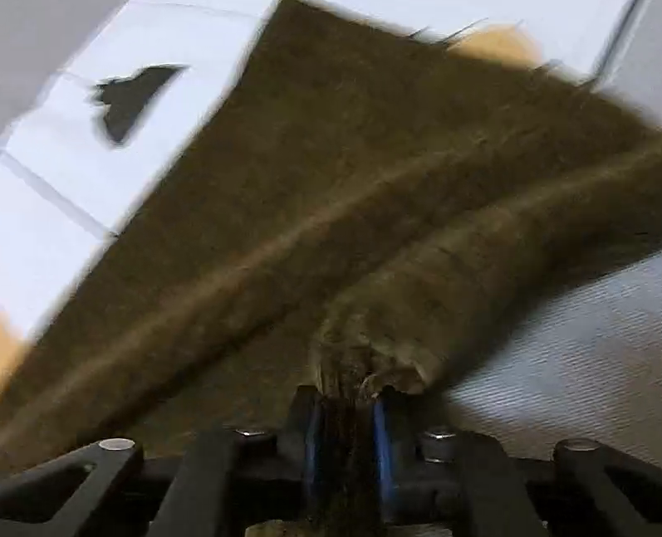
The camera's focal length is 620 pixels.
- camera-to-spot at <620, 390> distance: 16.0 cm
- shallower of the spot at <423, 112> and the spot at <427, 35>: The spot at <423, 112>
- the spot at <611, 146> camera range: 16.4 cm
